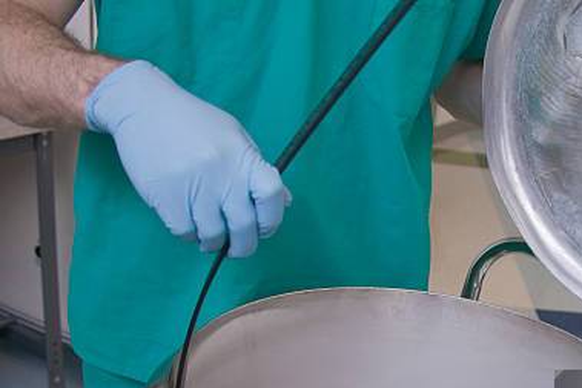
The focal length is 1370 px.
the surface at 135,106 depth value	38.2 in.
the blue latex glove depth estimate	37.3 in.
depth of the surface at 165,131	37.9 in.
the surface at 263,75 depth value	43.1 in.
